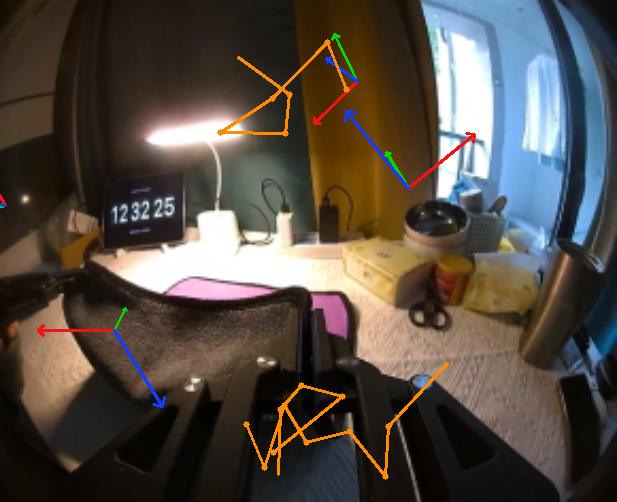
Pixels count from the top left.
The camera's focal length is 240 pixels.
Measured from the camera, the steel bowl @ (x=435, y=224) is 38.5 centimetres away.
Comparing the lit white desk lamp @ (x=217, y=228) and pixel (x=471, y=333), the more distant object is the lit white desk lamp @ (x=217, y=228).
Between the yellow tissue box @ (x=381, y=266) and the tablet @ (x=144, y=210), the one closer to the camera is the yellow tissue box.
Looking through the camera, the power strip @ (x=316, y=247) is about 45.7 centimetres away.
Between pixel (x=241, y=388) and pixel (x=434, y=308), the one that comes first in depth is pixel (x=241, y=388).
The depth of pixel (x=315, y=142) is 44.8 centimetres.
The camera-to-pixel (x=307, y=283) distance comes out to 39.0 centimetres.
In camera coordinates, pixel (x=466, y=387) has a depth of 18.4 centimetres.
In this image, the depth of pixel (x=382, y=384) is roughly 6.4 centimetres.
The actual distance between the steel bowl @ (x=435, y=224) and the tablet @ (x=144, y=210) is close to 64.6 centimetres.
